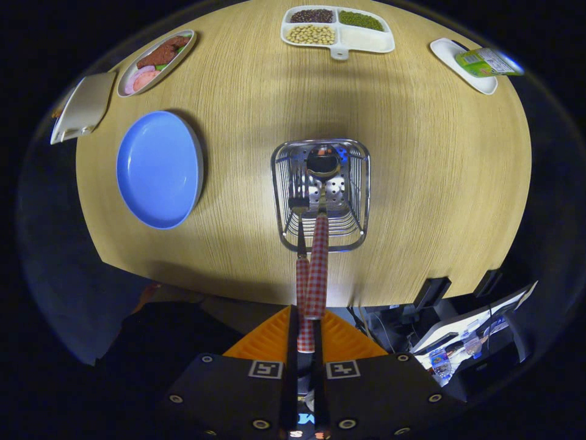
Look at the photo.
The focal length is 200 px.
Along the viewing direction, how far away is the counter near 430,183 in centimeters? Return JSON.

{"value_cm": 21.3}

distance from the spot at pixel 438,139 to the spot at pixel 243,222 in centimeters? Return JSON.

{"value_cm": 29.9}

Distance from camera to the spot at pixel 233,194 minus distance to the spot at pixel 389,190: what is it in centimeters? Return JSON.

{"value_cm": 3.8}

